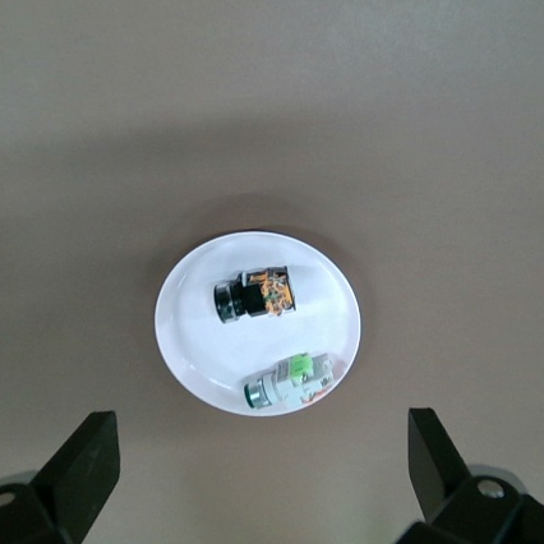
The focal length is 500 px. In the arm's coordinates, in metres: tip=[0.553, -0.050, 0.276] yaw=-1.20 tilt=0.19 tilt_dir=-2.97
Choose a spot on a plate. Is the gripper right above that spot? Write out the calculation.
Plate: at (213, 355)
Spot straight below the gripper: (291, 213)
Error right in the image ≈ -0.075 m
Error up in the image ≈ -0.138 m
Image right, in the arm's axes = (cos(yaw), sin(yaw)) = (cos(-1.20), sin(-1.20)) = (0.362, -0.932)
Image up, in the arm's axes = (-sin(yaw), cos(yaw)) = (0.932, 0.362)
Move = error right × image right + error up × image up = -0.075 × (0.362, -0.932) + (-0.138) × (0.932, 0.362) = (-0.156, 0.020) m
New position = tip + move = (0.553, -0.050) + (-0.156, 0.020) = (0.397, -0.030) m
Length of the move = √((-0.156)² + 0.020²) = 0.157 m
Lined up (within 0.02 m)? 0.157 ≥ 0.02, so no
